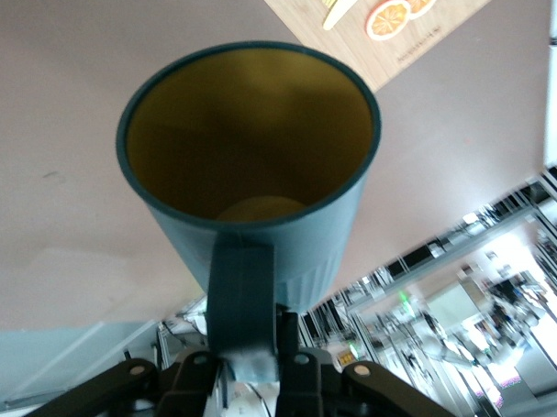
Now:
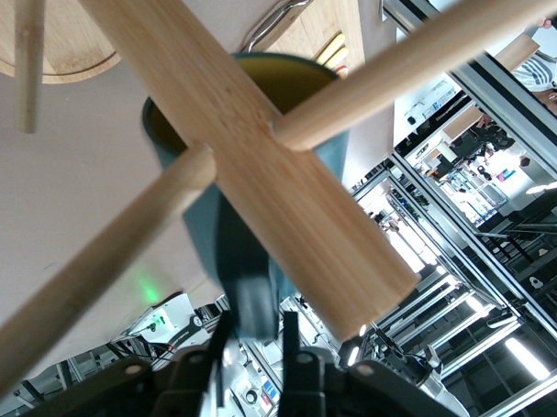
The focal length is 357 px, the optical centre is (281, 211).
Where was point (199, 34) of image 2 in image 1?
moved
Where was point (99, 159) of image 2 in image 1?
[69, 8]
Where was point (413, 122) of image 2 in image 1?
out of view
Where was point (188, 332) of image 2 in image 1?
hidden
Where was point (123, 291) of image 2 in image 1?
[163, 254]
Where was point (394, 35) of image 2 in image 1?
out of view
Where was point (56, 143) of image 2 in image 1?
out of view
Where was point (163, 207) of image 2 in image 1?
moved
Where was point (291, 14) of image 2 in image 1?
out of view
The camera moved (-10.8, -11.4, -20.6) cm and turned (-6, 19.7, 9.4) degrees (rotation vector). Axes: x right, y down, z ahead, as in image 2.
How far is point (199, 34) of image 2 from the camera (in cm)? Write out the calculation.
Same point in image 1: it moved, so can't triangulate
Depth by eye ≈ 8.7 cm
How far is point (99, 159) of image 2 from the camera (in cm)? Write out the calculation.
Same point in image 1: (69, 8)
Lens distortion: small
Without the rotation = (69, 8) rotated by (6, -19.7, -9.4) degrees = (-240, -70)
Parallax in x = -240 − 99 = -339 px
Pixels from centre = -240 − 281 = -521 px
Depth = (focal length × move right − pixels from centre × move ahead) / parallax = (357 × (-10.8) − (-521) × (-20.6)) / (-339) = (-3855.6 − 10732.6) / (-339) = -14588.2 / (-339) = 43.0 cm
